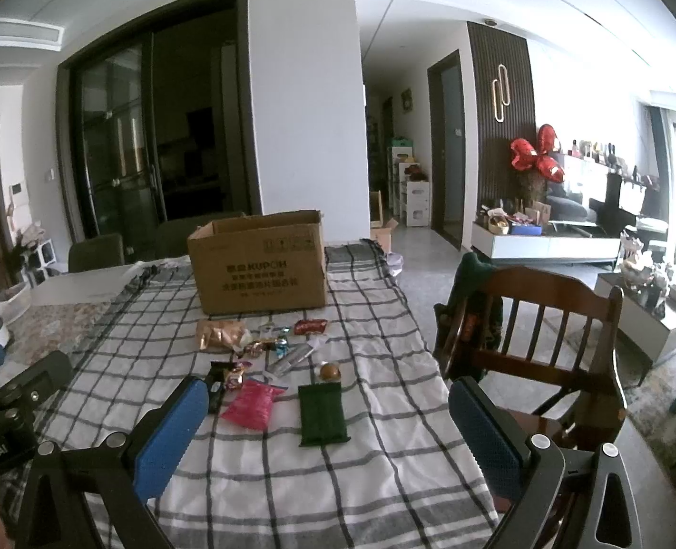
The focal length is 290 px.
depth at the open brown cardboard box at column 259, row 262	47.0 centimetres
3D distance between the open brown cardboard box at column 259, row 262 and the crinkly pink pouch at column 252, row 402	24.2 centimetres
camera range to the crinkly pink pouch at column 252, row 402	29.4 centimetres
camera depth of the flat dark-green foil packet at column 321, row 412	29.5 centimetres
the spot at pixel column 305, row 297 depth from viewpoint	50.3 centimetres
